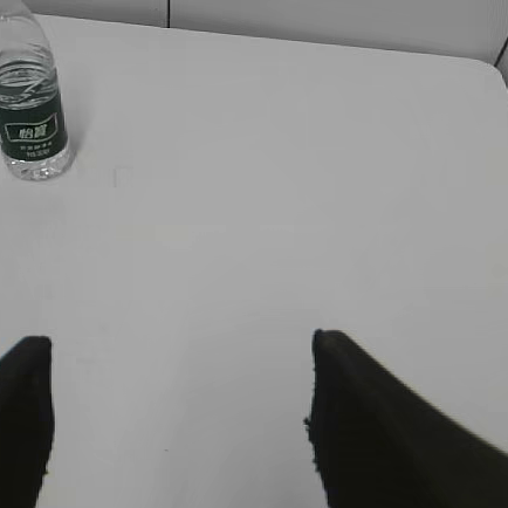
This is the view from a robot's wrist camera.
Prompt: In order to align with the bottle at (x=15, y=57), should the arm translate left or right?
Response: left

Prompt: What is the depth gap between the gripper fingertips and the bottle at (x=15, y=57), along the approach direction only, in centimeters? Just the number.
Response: 34.5

